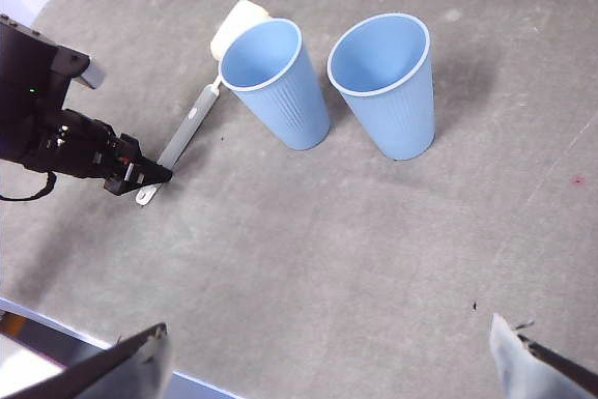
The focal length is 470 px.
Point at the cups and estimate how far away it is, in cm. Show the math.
Location: (275, 84)
Endpoints: (241, 100), (315, 73)
Apparent span = sqrt((315 - 241)^2 + (100 - 73)^2) = 79 px
Physical span: about 7.3 cm
Distance = focal length * physical span / apparent span = 470 * 7.3 / 79 = 43.4 cm
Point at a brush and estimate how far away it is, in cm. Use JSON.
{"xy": [189, 129], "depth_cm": 56.3}
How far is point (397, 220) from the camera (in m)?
0.421
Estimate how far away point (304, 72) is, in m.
0.416
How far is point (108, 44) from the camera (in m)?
0.721
